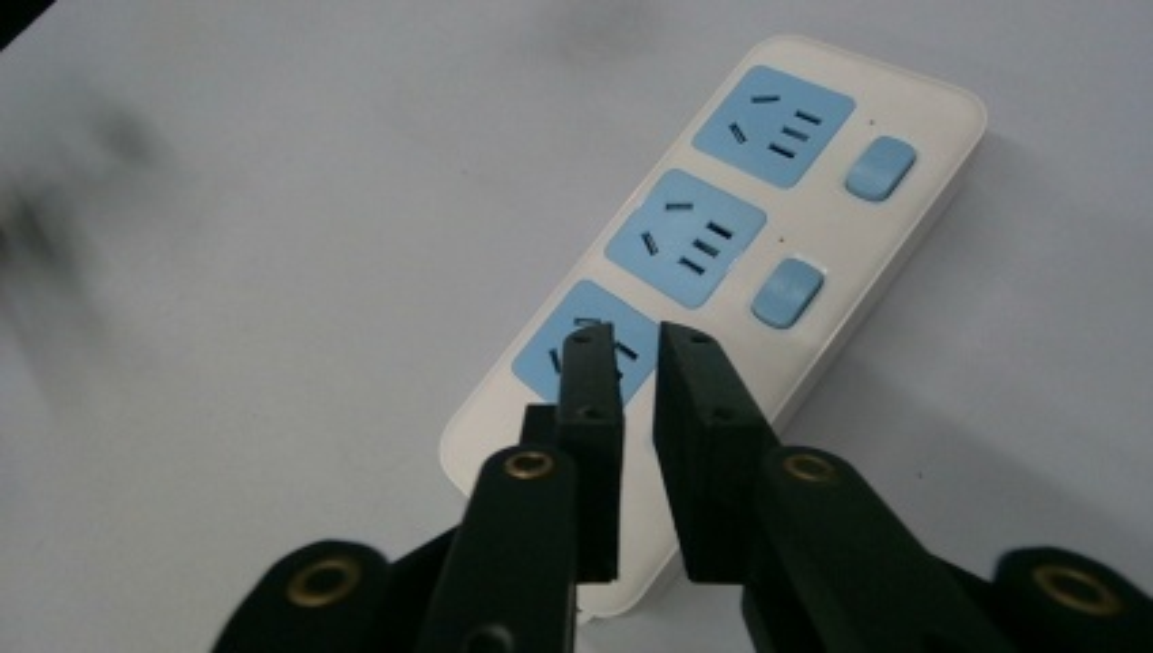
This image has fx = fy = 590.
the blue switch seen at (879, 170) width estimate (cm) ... 1
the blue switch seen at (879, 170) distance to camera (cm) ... 15
